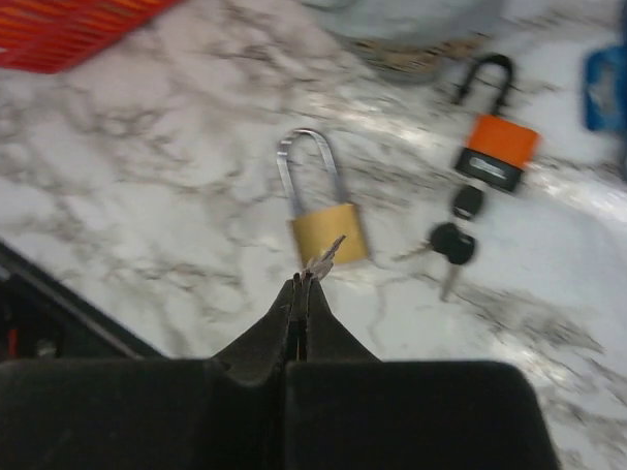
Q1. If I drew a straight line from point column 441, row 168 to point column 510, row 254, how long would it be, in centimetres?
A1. Approximately 7.9 centimeters.

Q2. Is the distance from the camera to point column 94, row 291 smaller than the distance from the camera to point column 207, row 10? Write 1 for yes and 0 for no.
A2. 0

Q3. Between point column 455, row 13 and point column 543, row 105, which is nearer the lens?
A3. Pretty sure it's point column 455, row 13.

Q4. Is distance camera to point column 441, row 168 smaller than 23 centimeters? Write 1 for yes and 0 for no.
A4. 0

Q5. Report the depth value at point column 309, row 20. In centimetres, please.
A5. It's roughly 32.4 centimeters from the lens.

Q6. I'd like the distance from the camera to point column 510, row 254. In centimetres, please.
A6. 28.7 centimeters from the camera.

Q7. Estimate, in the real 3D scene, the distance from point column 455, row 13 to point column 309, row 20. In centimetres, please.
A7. approx 17.3 centimeters

